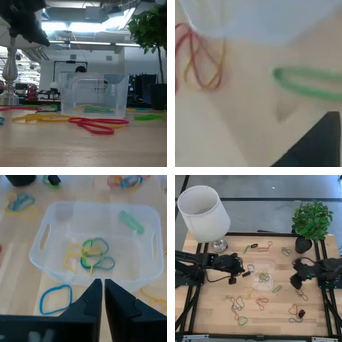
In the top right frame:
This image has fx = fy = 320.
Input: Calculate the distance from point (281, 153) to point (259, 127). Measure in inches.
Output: Around 1.2 inches, point to point.
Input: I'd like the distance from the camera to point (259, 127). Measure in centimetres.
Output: Estimated at 28.4 centimetres.
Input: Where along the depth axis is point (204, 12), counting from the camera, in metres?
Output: Point (204, 12) sits about 0.332 metres away.
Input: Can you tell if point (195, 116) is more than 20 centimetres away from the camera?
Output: Yes.
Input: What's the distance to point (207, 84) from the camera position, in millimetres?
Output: Roughly 320 millimetres.
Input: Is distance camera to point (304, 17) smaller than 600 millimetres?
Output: Yes.
